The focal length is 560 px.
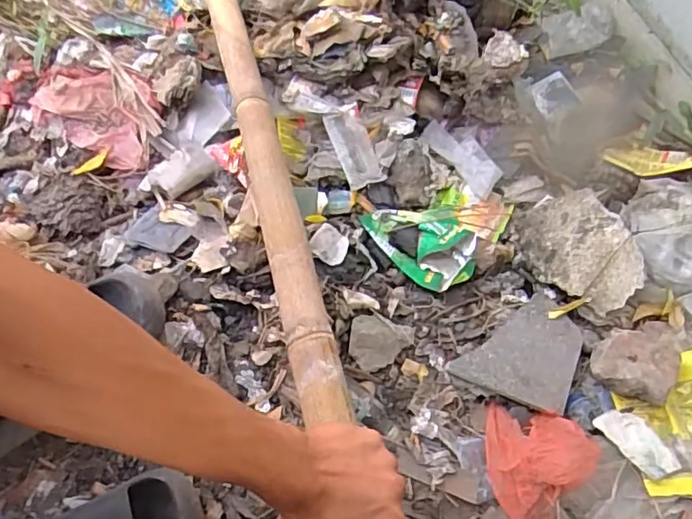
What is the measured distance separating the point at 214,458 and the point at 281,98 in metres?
0.557

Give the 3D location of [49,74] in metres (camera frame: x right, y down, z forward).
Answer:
(-0.419, -0.263, 0.801)

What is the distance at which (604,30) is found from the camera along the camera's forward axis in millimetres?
862

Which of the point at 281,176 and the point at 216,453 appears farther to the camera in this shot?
the point at 281,176

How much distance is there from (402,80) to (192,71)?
0.952ft

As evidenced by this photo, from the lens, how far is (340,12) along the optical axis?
773 mm

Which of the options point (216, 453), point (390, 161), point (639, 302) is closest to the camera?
point (216, 453)

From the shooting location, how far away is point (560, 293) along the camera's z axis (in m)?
0.690

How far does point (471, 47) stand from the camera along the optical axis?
2.763 feet

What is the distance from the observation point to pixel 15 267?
0.291m

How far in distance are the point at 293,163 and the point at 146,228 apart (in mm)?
215

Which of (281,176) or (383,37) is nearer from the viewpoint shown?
(281,176)

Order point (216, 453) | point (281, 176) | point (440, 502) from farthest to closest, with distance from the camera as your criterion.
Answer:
point (281, 176)
point (440, 502)
point (216, 453)

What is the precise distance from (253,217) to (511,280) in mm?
337

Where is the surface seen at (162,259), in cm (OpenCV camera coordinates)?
(-22.5, 0.0, 69.1)

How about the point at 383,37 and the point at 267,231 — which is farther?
the point at 383,37

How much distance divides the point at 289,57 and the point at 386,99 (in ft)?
0.491

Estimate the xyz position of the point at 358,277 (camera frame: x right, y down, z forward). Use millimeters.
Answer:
(16, 22, 685)

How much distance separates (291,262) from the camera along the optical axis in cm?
56.8

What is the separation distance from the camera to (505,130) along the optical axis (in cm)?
79.8

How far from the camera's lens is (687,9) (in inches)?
29.33

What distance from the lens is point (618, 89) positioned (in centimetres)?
83.4

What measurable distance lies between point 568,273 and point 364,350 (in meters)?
0.267
